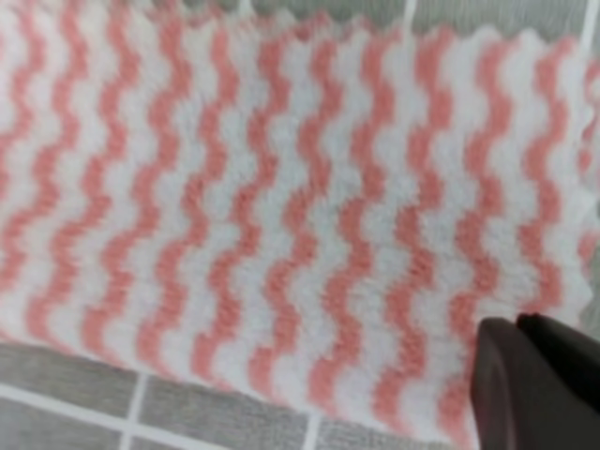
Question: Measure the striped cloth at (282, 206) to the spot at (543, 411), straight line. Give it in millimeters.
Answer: It's about 97 millimeters.

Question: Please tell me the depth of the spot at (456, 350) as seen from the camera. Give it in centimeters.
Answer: I'd say 14.4 centimeters.

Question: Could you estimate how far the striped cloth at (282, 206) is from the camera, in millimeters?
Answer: Roughly 160 millimeters from the viewpoint.

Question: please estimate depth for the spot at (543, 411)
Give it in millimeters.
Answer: Somewhere near 75 millimeters.

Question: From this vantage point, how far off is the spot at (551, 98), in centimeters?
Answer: It's roughly 15.4 centimeters from the lens.

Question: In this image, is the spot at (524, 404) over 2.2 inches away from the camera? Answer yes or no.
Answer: Yes.

